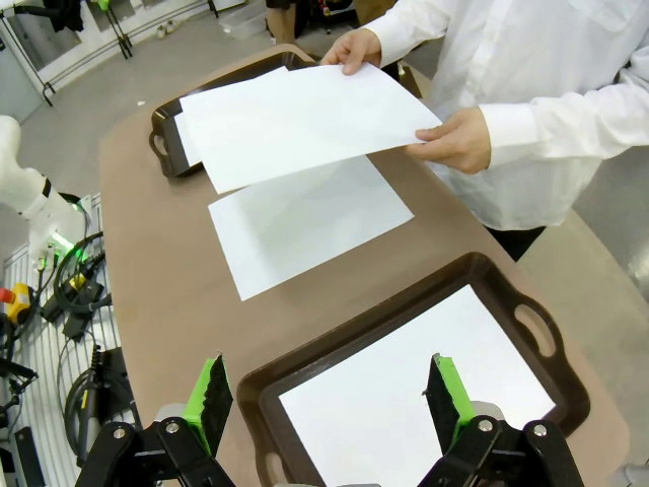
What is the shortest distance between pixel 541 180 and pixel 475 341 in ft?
1.06

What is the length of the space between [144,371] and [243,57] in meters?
2.82

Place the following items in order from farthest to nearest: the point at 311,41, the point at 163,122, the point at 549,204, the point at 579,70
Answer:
1. the point at 311,41
2. the point at 163,122
3. the point at 549,204
4. the point at 579,70

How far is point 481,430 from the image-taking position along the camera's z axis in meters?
0.09

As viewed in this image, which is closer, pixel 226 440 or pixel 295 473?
pixel 295 473

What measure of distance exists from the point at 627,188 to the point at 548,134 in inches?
73.64

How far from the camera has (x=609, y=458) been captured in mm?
333

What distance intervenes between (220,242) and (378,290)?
0.886ft

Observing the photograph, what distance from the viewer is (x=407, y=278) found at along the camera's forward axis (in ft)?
1.69

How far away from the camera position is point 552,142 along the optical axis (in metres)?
0.38

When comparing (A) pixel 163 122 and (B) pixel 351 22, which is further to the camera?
(B) pixel 351 22

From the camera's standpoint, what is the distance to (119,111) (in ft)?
8.42

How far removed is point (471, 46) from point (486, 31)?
44 millimetres

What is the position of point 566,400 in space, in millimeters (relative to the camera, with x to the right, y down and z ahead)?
(316, 191, 383)

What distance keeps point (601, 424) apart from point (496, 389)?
180 mm

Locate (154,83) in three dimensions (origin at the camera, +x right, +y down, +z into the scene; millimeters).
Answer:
(-1490, -1489, 2681)

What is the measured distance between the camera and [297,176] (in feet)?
2.10

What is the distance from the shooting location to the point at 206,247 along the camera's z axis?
0.59m

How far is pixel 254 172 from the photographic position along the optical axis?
380 millimetres

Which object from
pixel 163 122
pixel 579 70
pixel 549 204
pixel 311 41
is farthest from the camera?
pixel 311 41

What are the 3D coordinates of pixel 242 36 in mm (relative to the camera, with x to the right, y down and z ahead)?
(-764, -1998, 2854)

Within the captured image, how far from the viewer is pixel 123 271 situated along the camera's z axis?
0.59 metres
